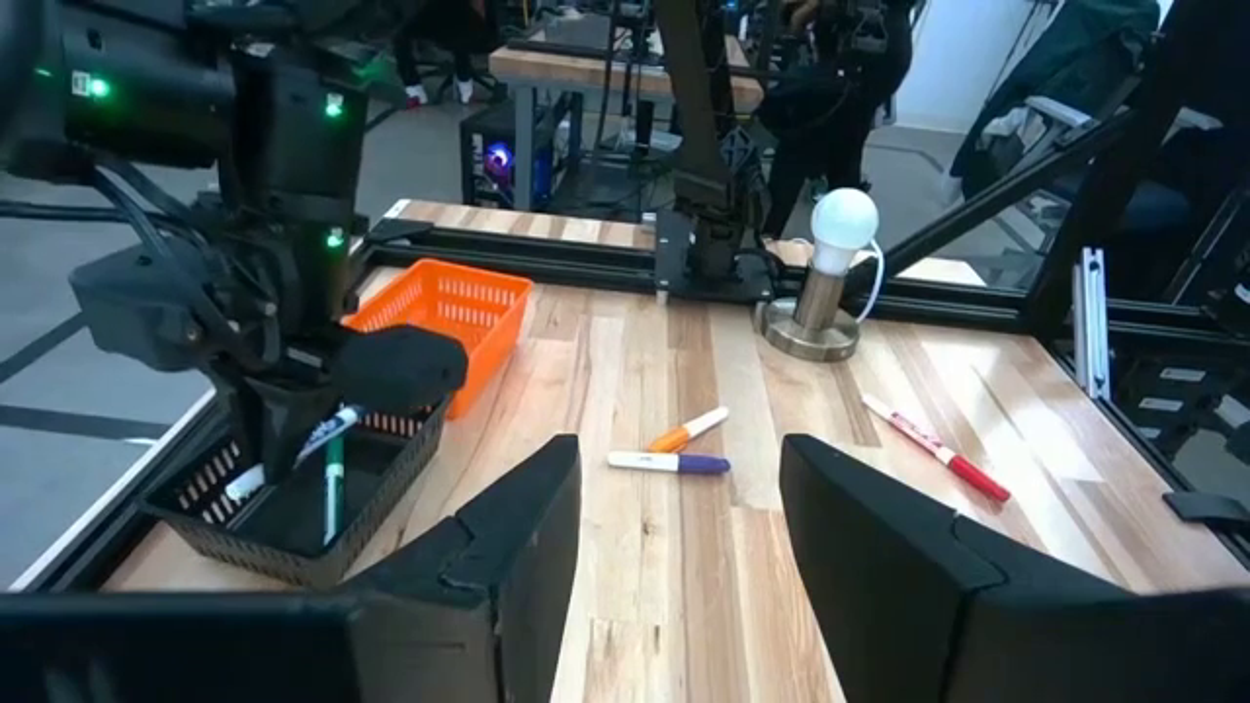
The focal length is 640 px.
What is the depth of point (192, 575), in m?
0.356
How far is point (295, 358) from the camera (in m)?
0.297
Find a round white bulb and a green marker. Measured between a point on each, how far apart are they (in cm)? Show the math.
Round white bulb: pixel (844, 215), depth ~ 55.3 cm
Green marker: pixel (333, 500), depth ~ 39.6 cm
Difference across the image ~ 43.2 cm
Depth difference = 55.3 - 39.6 = 15.7 cm
Straight-line distance = sqrt(difference across the image**2 + depth difference**2) = sqrt(43.2**2 + 15.7**2) = 46.0 cm
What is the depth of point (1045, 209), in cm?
224.4
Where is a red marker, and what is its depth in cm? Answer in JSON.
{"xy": [961, 467], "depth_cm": 48.5}
